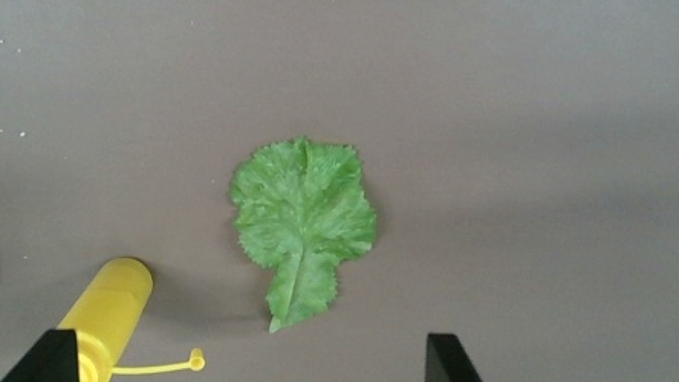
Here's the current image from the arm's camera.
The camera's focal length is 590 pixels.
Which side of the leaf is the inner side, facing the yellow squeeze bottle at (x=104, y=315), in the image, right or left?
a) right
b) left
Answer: b) left
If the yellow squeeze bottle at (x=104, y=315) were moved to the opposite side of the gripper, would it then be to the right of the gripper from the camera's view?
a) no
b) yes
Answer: b) yes
